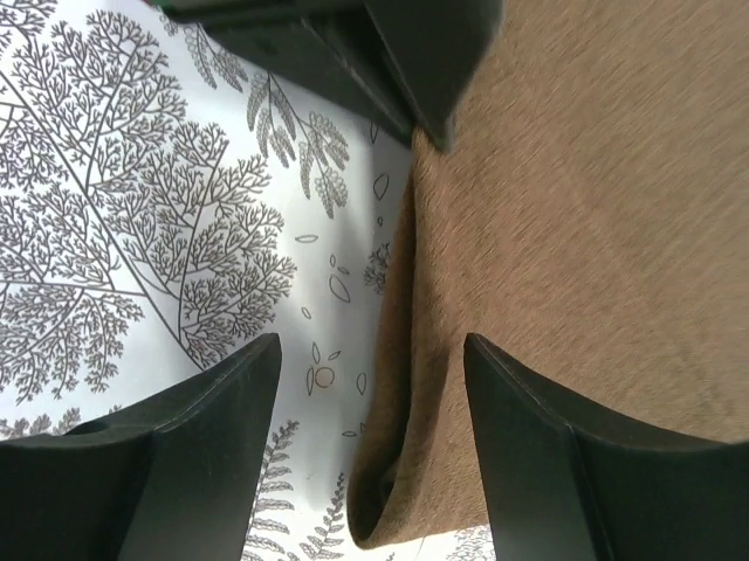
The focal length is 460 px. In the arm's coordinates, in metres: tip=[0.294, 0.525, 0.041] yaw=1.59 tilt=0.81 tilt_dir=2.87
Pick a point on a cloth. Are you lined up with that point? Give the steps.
Cloth: at (578, 233)
Going straight down, the gripper lands at: (357, 334)
Gap right in the picture ~ 0.087 m
Gap up in the picture ~ 0.036 m
Picture right, in the arm's axes = (cos(yaw), sin(yaw)) = (cos(1.59), sin(1.59)) = (-0.019, 1.000)
Picture up, in the arm's axes = (-sin(yaw), cos(yaw)) = (-1.000, -0.019)
Move = gap right * picture right + gap up * picture up = 0.087 * (-0.019, 1.000) + 0.036 * (-1.000, -0.019) = (-0.038, 0.086) m
Goal = tip + move = (0.294, 0.525) + (-0.038, 0.086) = (0.256, 0.611) m
Length of the move = sqrt((-0.038)**2 + 0.086**2) = 0.094 m
Lined up (within 0.02 m)? 0.094 >= 0.02, so no
